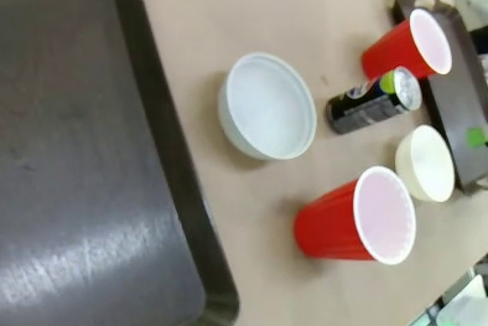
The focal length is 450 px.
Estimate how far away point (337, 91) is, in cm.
58.5
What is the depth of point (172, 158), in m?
0.39
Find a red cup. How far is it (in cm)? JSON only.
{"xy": [415, 45], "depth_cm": 55.1}
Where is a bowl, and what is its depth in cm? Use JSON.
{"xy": [266, 104], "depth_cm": 47.8}
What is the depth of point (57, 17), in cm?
33.6
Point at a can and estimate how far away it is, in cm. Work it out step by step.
Position in the image: (373, 102)
Edges: (367, 83), (379, 121)
Size in the image = √((379 − 367)² + (121 − 83)²) = 40 px
Actual size ≈ 4.7 cm
Depth = focal length × actual size ÷ size in the image = 450 × 4.7 ÷ 40 = 52.9 cm
